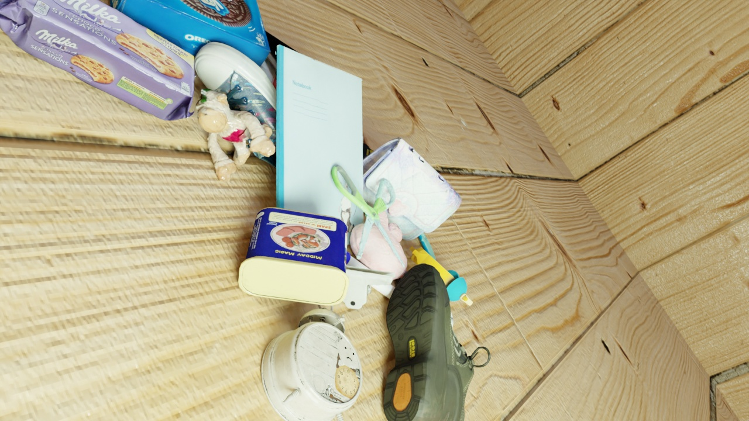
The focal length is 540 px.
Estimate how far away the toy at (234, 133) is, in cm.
64.8
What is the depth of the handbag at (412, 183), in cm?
86.5
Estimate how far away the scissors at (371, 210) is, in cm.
75.2
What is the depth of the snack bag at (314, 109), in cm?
87.9
